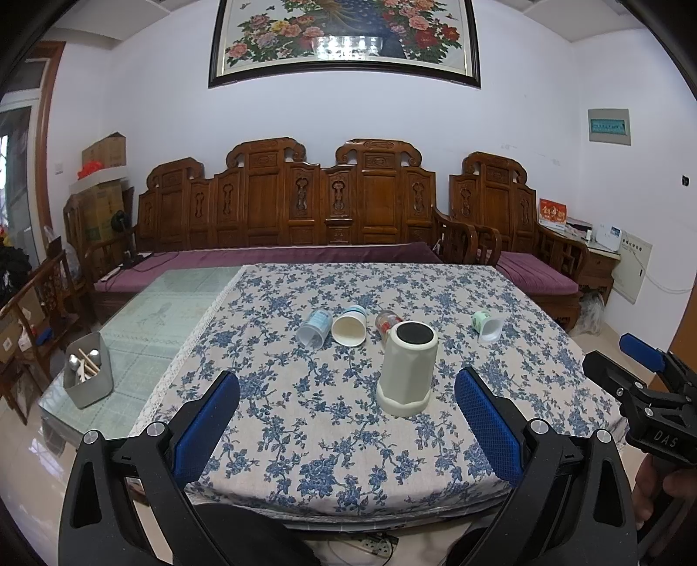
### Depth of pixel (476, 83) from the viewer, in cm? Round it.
Approx. 121 centimetres.

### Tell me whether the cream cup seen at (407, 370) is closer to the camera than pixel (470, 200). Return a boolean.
True

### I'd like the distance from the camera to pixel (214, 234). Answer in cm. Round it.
Approx. 157 centimetres.

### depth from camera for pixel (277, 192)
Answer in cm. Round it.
Approx. 152 centimetres.

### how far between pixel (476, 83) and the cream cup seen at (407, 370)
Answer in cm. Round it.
Approx. 192 centimetres.

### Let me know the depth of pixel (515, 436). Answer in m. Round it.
Approx. 0.06 metres.

